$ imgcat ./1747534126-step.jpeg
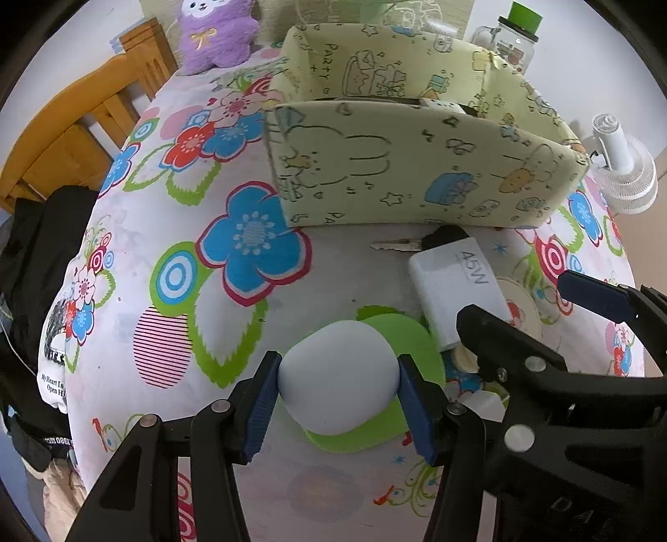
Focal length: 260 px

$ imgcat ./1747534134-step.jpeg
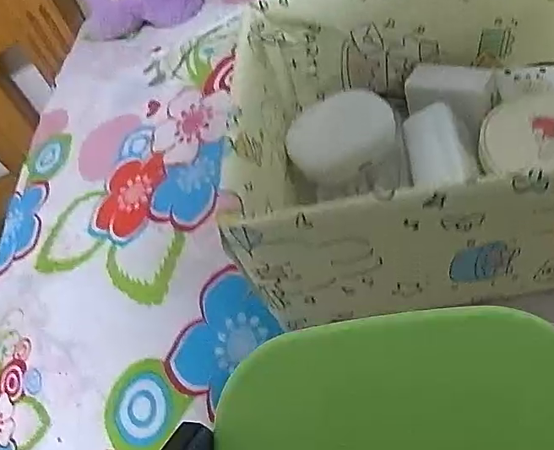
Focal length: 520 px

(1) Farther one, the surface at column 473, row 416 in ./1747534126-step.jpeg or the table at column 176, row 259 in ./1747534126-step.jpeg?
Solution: The table at column 176, row 259 in ./1747534126-step.jpeg
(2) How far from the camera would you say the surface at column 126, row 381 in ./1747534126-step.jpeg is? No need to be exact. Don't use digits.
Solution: Thirteen centimetres
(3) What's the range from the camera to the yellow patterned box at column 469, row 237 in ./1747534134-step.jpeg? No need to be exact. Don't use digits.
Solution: Eighteen centimetres
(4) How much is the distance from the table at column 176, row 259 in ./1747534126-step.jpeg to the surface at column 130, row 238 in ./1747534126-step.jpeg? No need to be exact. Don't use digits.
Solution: Six centimetres
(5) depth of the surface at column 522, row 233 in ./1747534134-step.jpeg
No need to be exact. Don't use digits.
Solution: Seventeen centimetres
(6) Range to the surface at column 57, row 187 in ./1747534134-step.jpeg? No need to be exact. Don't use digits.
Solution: Thirty-nine centimetres
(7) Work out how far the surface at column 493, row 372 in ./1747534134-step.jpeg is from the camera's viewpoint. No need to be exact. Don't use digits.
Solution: Ten centimetres
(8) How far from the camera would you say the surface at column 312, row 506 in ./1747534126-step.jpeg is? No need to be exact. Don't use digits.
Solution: Twelve centimetres
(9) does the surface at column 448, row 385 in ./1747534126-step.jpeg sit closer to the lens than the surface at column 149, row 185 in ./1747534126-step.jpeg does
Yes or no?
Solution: Yes
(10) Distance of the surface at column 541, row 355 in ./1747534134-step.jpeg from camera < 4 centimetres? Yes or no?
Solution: No
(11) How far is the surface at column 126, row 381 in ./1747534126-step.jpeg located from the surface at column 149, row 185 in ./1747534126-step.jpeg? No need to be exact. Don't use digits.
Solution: Eighteen centimetres
